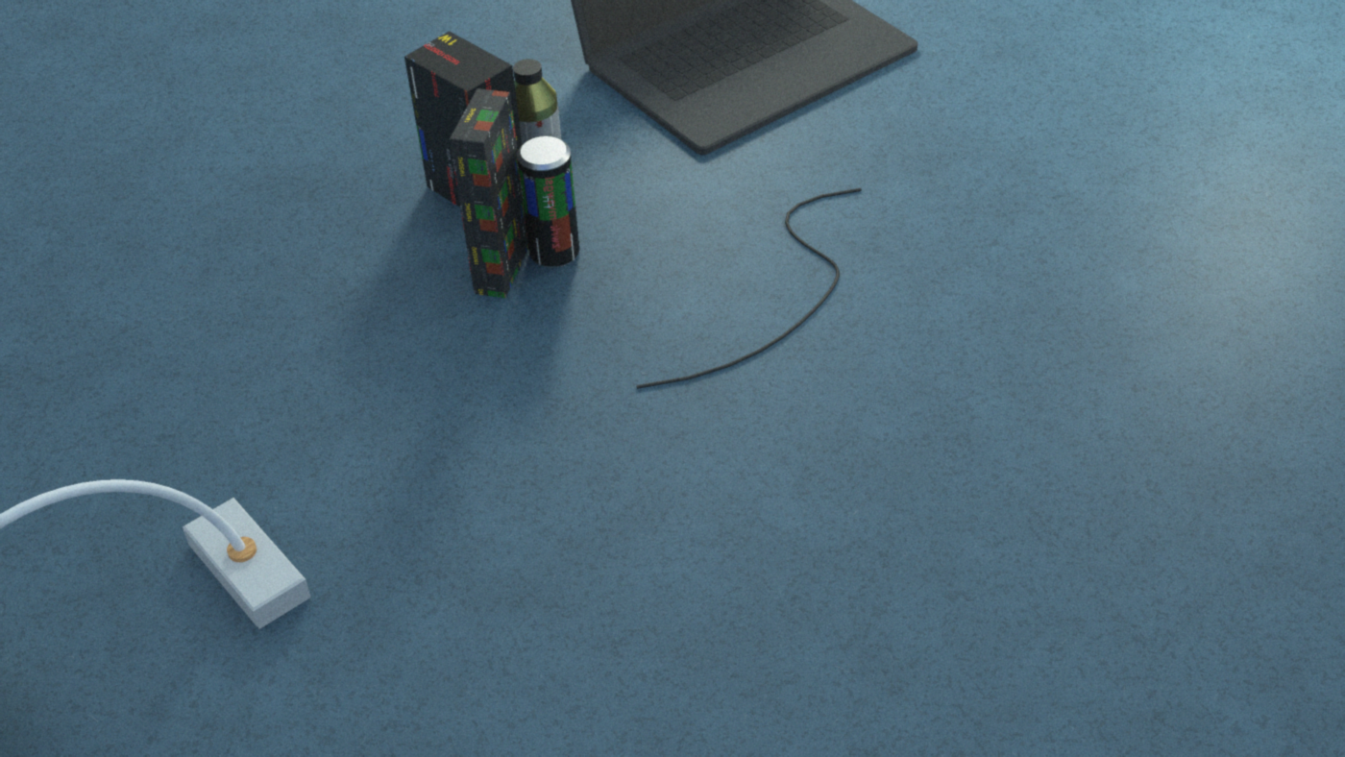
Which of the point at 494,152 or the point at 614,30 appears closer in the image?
the point at 494,152

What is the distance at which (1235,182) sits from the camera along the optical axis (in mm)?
1772

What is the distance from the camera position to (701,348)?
5.306ft

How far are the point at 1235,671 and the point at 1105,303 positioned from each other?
443 millimetres

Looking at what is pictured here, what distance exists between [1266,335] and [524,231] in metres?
0.75

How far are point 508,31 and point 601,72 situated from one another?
163 millimetres

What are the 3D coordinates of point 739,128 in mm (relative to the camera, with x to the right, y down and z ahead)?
(75, -280, 1850)

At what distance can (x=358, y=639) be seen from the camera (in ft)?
4.53

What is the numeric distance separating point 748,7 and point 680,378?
638 mm

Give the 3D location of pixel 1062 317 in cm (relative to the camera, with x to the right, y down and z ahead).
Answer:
(38.5, -6.0, 163.1)

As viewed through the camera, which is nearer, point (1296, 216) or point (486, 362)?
point (486, 362)

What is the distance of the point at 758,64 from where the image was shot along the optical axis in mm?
1937

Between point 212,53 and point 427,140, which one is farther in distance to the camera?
point 212,53

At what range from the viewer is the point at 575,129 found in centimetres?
187.9

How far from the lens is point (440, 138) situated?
5.683ft

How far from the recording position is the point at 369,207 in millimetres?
1791

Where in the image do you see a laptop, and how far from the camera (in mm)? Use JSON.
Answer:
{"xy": [731, 59], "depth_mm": 1945}

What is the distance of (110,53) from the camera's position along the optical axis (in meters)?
2.02
